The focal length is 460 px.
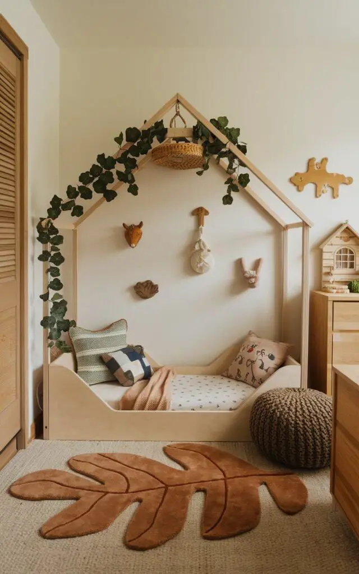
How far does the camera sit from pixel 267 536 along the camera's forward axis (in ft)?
6.07

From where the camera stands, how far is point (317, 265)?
134 inches

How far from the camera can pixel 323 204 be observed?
11.0 feet

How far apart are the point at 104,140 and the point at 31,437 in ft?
6.76

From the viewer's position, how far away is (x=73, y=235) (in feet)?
11.0

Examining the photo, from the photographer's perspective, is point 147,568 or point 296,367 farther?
point 296,367

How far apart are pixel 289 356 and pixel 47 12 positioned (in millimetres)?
2666

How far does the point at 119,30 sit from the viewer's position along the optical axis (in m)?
3.06

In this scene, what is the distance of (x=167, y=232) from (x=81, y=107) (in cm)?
108

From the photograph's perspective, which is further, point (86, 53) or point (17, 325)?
point (86, 53)

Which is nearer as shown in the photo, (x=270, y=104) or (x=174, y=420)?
(x=174, y=420)

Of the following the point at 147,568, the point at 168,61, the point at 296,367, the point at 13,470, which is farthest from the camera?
the point at 168,61

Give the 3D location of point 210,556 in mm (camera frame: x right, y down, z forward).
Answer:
(117, 1011, 1740)

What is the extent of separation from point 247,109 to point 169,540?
277cm

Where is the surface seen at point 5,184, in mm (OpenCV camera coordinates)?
(-904, -533, 2416)

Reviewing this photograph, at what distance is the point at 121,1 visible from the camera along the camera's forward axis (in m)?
2.72

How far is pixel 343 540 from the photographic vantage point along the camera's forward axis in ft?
5.98

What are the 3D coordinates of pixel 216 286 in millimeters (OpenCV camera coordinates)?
(273, -6, 3395)

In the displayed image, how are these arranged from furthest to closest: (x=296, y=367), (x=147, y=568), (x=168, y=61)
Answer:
(x=168, y=61)
(x=296, y=367)
(x=147, y=568)

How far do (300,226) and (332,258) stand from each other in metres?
0.55

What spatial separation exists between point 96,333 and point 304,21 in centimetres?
240

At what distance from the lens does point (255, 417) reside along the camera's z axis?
2535mm

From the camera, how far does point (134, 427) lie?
8.95ft
